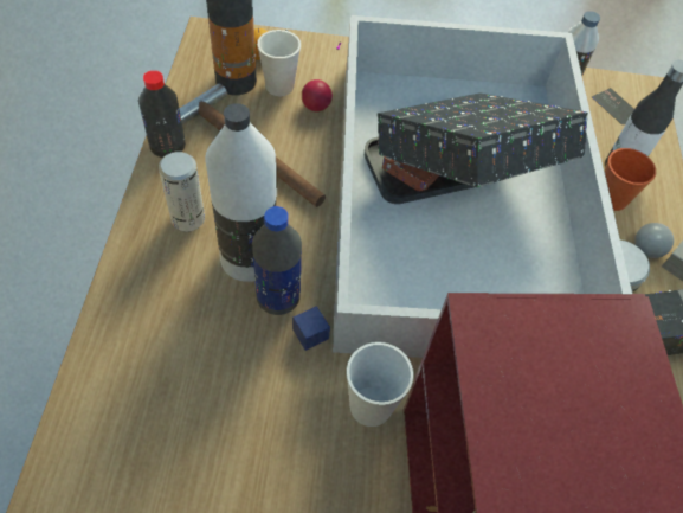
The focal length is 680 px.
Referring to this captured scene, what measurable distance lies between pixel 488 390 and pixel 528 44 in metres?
0.82

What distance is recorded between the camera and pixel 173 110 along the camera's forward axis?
1.09 m

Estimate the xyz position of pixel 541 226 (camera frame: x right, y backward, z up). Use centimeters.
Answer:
(33.1, -112.9, 4.9)

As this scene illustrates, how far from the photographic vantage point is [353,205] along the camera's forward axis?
112.8 centimetres

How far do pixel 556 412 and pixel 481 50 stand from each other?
82.2cm

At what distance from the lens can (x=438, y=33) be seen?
4.015 feet

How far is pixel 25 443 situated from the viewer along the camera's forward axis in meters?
1.49

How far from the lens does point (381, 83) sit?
1.29 m

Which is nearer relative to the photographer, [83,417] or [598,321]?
[598,321]

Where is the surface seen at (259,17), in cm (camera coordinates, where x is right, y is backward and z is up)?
(-27.8, -232.3, 81.3)

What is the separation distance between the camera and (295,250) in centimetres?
89.9

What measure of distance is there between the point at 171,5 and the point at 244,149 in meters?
1.73

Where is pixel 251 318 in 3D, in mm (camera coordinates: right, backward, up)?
(-132, -1006, -90)

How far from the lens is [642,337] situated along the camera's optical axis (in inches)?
26.17

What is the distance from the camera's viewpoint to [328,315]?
3.333 feet

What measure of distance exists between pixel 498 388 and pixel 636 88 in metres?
0.95

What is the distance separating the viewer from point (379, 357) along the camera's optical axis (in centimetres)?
89.2

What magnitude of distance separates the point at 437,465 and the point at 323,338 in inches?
11.52

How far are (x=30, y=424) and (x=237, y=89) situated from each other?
0.88 meters
